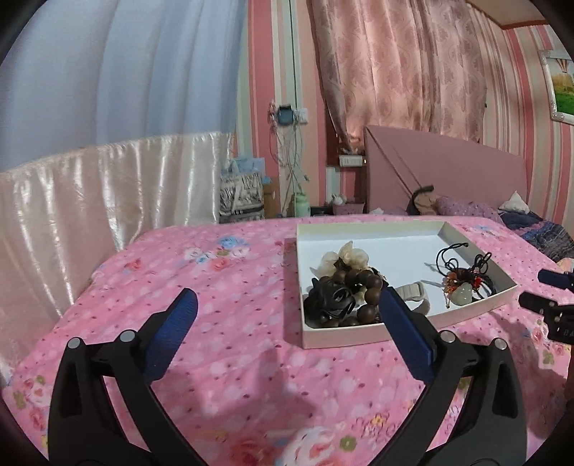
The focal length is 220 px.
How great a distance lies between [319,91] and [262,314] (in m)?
1.282

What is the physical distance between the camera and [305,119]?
1.185 metres

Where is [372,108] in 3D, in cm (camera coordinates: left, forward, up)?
(-52.4, 113.7, 73.6)

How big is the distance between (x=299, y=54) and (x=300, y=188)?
0.857 meters

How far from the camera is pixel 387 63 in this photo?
994 millimetres

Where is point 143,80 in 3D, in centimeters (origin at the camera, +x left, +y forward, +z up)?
(33.1, 34.4, 34.2)

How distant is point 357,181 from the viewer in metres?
1.335

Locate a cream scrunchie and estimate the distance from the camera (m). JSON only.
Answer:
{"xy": [346, 256], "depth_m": 0.272}

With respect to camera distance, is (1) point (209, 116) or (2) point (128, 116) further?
(1) point (209, 116)

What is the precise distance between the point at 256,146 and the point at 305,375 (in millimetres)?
1274

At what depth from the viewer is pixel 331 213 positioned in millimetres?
1363

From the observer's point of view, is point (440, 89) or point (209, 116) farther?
point (440, 89)

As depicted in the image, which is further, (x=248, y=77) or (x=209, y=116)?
(x=248, y=77)

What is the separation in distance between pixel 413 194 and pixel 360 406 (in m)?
1.359

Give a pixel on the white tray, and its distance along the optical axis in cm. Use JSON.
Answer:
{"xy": [337, 339], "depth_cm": 19.3}

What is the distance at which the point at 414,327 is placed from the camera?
70 mm

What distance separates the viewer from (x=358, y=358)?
18.4 centimetres

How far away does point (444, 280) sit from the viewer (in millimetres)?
273

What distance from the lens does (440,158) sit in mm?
1183

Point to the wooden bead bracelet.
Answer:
(362,287)
